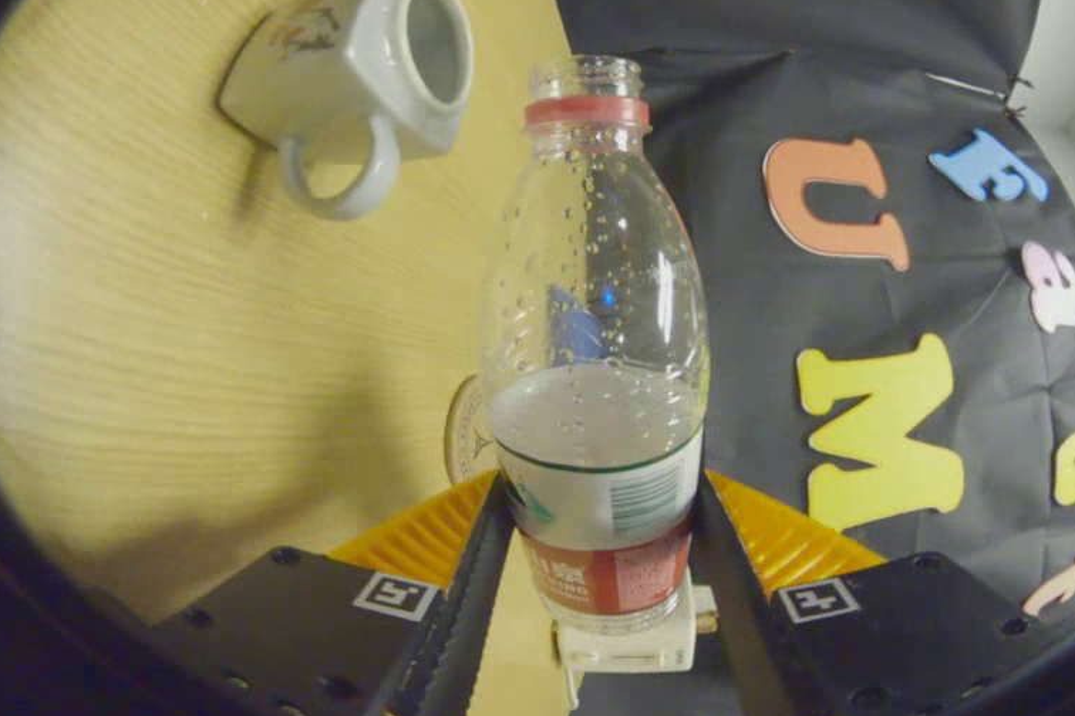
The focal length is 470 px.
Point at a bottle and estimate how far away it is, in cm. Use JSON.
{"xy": [590, 304], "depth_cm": 10.3}
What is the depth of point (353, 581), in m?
0.069
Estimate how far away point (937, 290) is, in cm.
64.7
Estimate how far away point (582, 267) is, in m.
0.103
